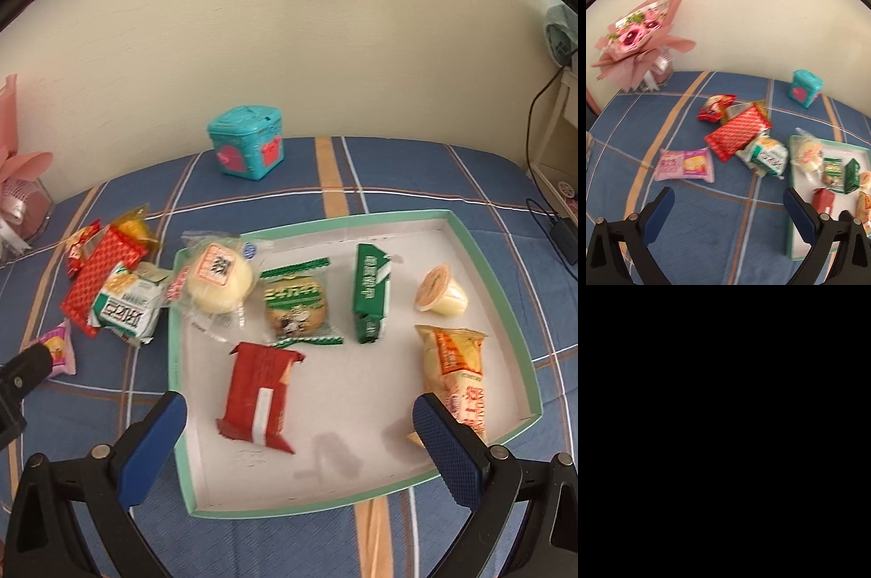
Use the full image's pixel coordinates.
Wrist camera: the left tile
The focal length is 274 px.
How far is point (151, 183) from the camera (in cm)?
35.0
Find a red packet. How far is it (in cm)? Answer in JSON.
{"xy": [259, 393], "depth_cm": 17.9}
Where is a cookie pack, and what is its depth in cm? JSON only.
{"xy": [297, 302], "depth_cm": 21.4}
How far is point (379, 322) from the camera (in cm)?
18.4
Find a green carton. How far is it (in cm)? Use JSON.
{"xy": [370, 293], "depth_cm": 18.9}
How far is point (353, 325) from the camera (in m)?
0.226
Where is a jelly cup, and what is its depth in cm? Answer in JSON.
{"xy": [441, 292], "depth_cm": 19.4}
